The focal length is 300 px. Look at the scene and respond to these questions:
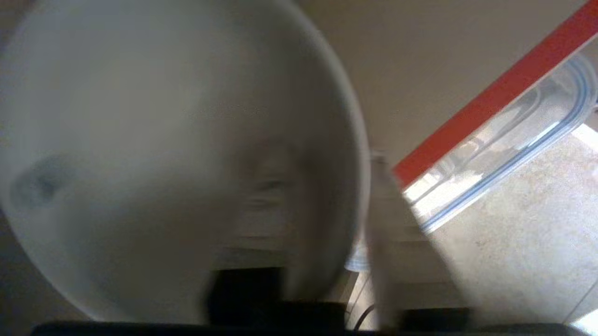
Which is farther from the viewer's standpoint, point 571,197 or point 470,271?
point 470,271

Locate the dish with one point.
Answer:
(164, 153)

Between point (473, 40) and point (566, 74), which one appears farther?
point (566, 74)

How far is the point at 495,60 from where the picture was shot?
108 mm

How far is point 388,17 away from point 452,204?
0.23 metres

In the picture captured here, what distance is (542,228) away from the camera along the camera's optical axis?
0.53m

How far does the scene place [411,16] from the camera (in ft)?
0.39

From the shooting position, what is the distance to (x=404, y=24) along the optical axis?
0.12 metres

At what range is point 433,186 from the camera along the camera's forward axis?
12.17 inches

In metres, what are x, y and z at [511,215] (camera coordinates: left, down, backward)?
(-0.393, 0.085, -0.552)

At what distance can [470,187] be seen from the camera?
28.8 cm

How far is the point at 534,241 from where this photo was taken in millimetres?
542

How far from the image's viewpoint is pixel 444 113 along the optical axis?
0.12m

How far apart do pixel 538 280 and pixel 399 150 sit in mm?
621

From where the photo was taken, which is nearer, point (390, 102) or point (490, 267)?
point (390, 102)

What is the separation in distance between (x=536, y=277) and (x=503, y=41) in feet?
2.06

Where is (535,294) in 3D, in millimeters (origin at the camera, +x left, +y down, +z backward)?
(-447, 236, -564)
